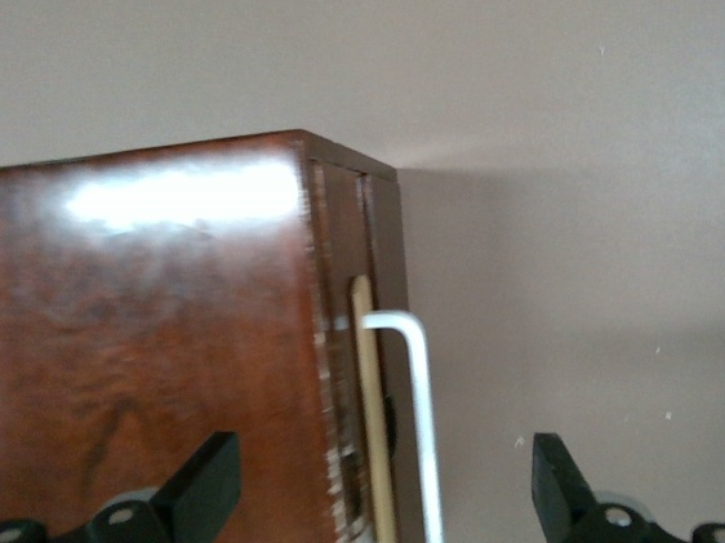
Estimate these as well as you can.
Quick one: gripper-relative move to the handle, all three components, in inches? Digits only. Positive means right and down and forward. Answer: (+0.2, -1.0, +4.0)
